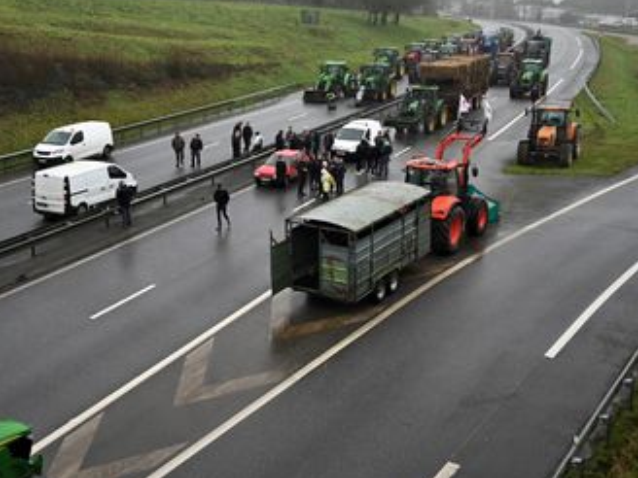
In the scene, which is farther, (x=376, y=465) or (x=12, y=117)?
(x=12, y=117)

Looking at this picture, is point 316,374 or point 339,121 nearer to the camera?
point 316,374

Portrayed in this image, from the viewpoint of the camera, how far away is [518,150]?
3348 cm

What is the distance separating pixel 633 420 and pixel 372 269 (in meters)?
6.19

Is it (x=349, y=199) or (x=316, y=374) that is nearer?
(x=316, y=374)

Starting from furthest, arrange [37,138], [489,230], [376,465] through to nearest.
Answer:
1. [37,138]
2. [489,230]
3. [376,465]

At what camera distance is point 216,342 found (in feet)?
53.1

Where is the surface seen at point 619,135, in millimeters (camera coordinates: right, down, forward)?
(14956, -5241, 39790)

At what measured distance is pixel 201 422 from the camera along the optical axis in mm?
13174

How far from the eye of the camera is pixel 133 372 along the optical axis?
14858mm

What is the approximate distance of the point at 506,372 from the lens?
15.2 meters

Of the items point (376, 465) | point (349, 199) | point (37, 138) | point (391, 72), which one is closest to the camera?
point (376, 465)

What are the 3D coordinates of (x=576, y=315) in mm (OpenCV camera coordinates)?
(5704, 1693, 17808)

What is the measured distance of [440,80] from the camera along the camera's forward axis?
41.8 metres

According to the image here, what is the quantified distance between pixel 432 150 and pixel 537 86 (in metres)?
18.8

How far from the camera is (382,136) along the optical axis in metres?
30.8

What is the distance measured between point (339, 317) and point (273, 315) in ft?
4.90

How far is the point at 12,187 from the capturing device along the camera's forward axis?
96.3 feet

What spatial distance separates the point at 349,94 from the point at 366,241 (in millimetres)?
36705

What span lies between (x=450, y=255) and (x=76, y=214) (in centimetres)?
1194

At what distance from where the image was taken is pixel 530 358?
1579 cm

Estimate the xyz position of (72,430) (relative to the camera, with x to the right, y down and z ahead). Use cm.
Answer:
(-413, 322, 1282)

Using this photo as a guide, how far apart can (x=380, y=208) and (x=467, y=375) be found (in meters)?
4.65
